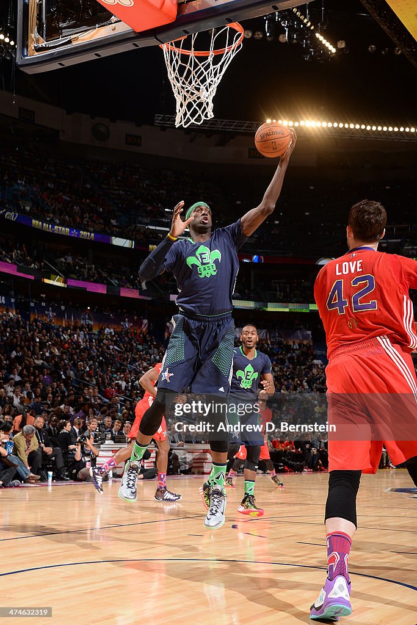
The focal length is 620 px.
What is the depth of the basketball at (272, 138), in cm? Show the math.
Edge pixels: (254, 140), (291, 140)
Real size ≈ 30.9 cm
Size in the image = 291 − 254 = 37 px
Depth = focal length × real size / size in the image = 620 × 30.9 / 37 = 517.8 cm
